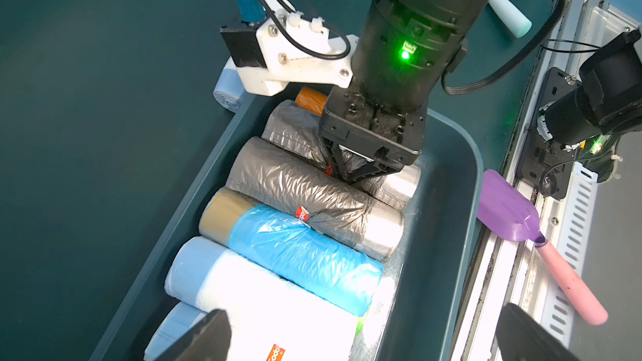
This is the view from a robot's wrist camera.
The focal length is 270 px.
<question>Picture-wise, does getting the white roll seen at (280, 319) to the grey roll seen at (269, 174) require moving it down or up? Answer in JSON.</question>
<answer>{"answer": "up"}</answer>
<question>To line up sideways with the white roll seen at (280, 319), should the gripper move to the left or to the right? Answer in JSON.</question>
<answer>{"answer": "left"}</answer>
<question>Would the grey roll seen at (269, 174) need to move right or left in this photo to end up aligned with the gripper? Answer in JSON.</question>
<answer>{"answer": "right"}</answer>
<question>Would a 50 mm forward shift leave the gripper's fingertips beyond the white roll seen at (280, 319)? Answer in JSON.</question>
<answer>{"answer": false}</answer>
